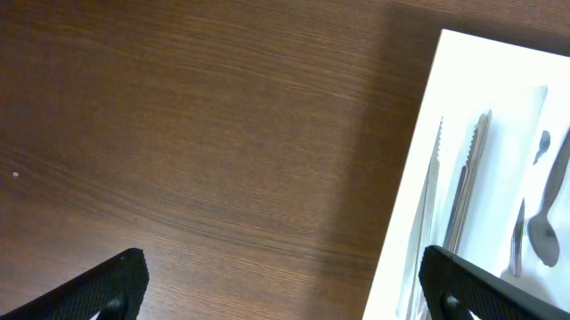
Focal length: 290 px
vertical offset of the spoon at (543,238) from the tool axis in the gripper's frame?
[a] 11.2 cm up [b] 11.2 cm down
[b]
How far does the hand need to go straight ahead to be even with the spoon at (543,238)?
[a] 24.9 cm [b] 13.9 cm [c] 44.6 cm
[b]
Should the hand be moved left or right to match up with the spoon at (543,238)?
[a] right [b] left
[a]
